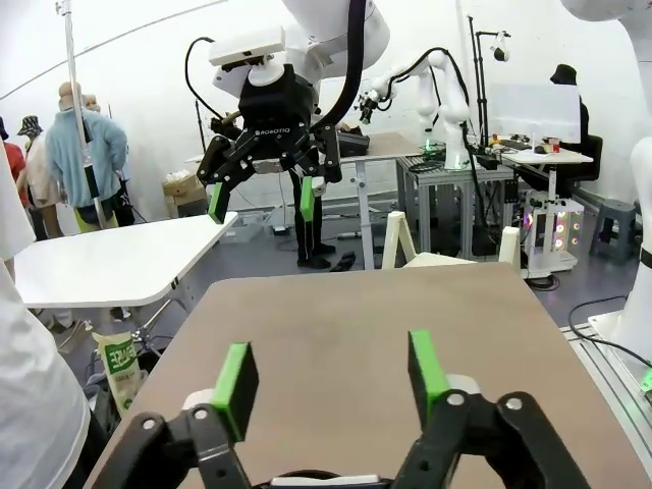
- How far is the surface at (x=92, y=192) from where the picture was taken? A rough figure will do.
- 1.53 m
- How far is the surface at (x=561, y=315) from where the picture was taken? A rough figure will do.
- 1.90 m
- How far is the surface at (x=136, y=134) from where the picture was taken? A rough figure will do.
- 3.87 m
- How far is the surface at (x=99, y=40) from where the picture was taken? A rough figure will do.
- 3.39 m
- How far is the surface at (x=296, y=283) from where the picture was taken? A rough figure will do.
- 0.70 m
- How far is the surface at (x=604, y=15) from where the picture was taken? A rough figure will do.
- 0.37 m
